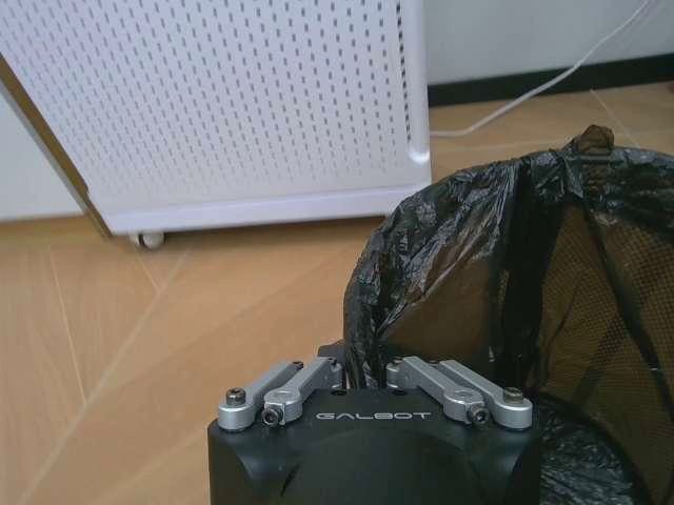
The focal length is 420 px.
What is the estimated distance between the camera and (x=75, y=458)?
473 millimetres

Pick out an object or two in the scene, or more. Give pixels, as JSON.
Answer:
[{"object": "black bag liner", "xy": [463, 264]}]

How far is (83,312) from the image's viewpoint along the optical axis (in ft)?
2.183

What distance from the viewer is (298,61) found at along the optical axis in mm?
516

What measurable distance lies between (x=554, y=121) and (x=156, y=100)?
2.501 ft

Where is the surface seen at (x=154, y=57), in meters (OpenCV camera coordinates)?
(-0.242, -0.267, 0.540)

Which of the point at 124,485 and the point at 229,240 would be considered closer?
the point at 124,485

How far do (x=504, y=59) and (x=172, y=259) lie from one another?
2.821 ft

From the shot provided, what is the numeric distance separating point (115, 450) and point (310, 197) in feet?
1.396

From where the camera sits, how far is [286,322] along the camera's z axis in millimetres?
577

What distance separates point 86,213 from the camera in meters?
0.796

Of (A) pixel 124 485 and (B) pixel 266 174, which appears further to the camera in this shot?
(B) pixel 266 174

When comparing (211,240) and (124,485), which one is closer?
(124,485)

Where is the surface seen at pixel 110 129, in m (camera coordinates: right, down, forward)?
(-0.349, -0.198, 0.628)

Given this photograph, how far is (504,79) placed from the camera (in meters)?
0.977

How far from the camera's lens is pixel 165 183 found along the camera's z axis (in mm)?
681

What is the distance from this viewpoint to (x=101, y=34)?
532 mm

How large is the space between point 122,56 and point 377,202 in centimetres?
40.6
